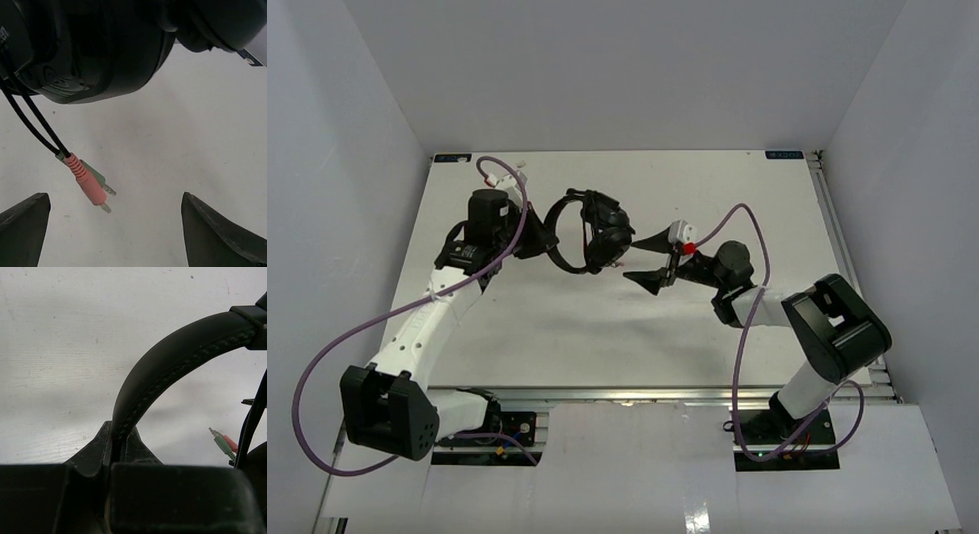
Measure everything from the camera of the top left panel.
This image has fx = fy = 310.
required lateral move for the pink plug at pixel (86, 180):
Left.
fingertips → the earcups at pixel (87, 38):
8 centimeters.
